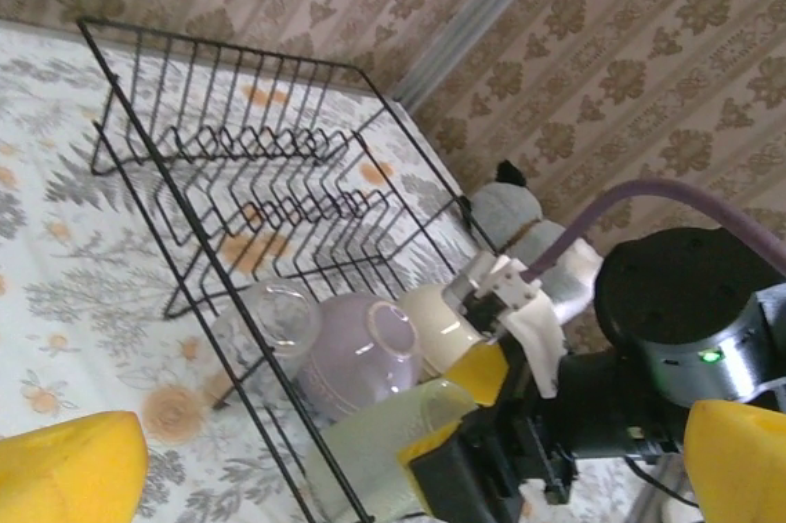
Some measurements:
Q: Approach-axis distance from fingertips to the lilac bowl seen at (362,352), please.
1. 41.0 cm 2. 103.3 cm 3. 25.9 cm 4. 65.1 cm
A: 3
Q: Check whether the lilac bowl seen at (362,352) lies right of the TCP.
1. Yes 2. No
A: 2
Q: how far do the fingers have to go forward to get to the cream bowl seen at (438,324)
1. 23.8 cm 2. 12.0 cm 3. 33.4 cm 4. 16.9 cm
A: 3
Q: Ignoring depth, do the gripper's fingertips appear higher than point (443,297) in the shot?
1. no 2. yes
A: 1
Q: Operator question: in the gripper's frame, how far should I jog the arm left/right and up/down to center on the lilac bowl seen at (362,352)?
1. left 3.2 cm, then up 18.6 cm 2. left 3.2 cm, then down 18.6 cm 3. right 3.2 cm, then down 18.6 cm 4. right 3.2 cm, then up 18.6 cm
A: 2
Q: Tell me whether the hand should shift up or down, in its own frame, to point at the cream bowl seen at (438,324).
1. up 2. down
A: 2
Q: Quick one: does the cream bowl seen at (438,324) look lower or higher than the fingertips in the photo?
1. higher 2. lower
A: 1
